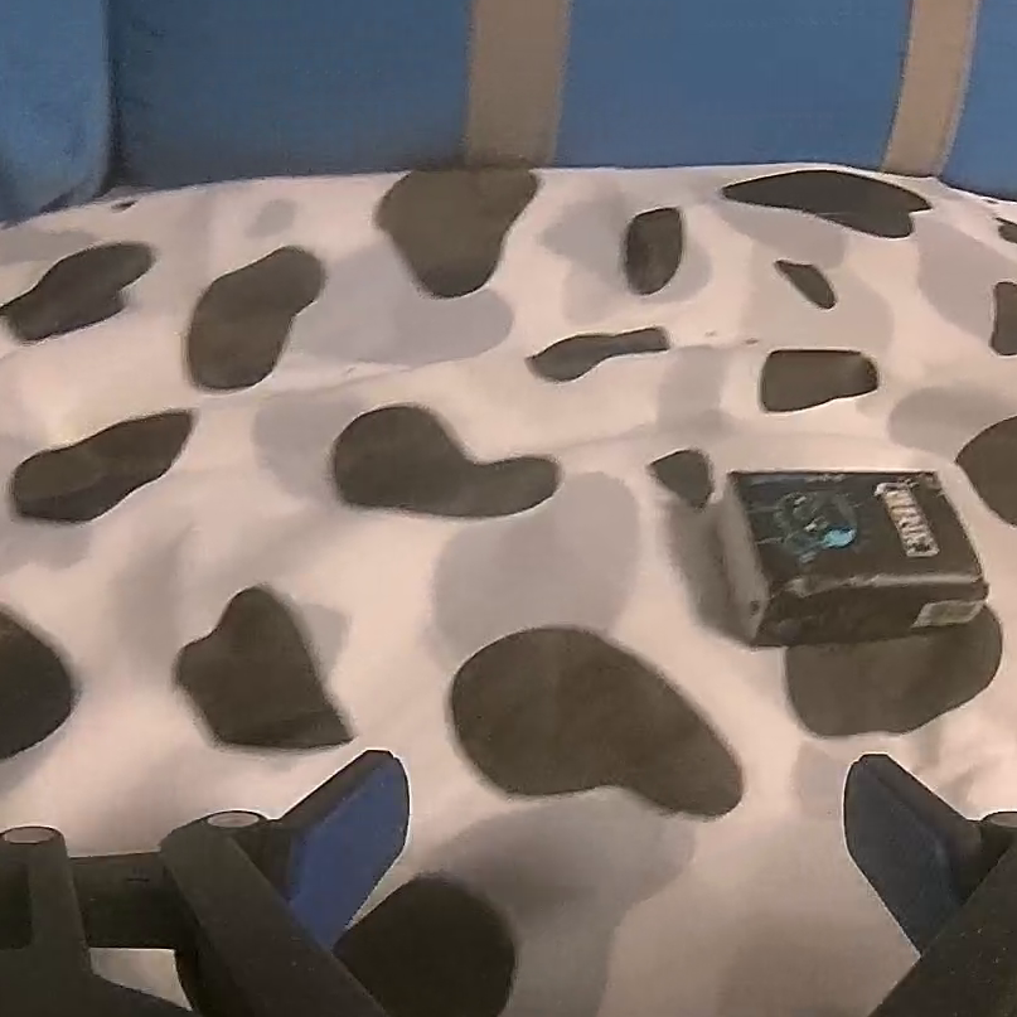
At full length, the black tissue pack at 827,555 measures close to 7.4 centimeters.
A straight line from the black tissue pack at 827,555 to the cow-print bed cover at 100,521 would be 21.3 centimeters long.
The black tissue pack at 827,555 is roughly 5.0 centimeters across.
The depth of the black tissue pack at 827,555 is 25.4 centimeters.
The cow-print bed cover at 100,521 is at a depth of 25.0 centimeters.
